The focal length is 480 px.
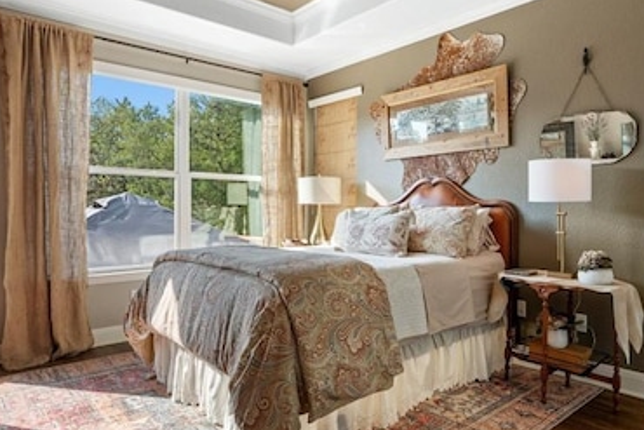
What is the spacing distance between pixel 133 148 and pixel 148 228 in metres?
0.75

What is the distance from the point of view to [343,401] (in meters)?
2.09

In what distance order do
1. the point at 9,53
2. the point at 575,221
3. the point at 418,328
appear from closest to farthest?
1. the point at 418,328
2. the point at 575,221
3. the point at 9,53

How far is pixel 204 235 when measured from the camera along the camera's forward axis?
194 inches

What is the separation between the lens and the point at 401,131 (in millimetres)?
4339

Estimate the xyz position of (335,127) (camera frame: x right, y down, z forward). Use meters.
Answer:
(0.16, -0.96, 5.18)

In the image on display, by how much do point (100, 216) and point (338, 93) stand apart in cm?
257

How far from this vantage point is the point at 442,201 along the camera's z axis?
389 centimetres

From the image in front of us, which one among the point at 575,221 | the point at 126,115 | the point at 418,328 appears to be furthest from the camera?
the point at 126,115

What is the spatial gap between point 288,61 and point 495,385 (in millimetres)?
3666

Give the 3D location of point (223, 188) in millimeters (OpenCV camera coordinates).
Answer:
(-999, -280, 5063)

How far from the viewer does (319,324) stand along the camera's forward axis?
2106mm

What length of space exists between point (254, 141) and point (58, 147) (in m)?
1.93

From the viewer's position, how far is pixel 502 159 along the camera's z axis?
11.6 ft

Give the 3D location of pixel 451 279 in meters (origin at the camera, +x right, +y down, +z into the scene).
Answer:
(0.79, 0.39, 2.82)

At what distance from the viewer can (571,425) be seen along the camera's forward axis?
2.40 m

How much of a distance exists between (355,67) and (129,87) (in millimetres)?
2161

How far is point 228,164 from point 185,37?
132 cm

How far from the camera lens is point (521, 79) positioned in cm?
337

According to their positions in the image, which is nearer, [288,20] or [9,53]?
[9,53]

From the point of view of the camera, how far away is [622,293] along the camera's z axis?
2519 mm

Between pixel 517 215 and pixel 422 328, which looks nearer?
pixel 422 328

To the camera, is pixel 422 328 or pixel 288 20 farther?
pixel 288 20
